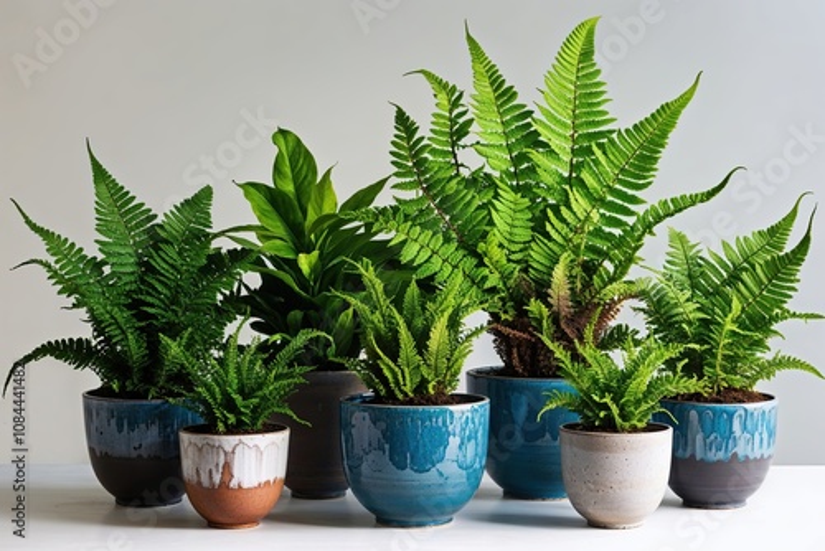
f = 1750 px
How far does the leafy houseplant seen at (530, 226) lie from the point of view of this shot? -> about 190 cm
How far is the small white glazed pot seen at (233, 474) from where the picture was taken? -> about 173 cm
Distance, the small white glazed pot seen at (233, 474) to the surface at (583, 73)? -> about 57 cm
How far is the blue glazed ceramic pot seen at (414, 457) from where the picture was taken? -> about 172 cm
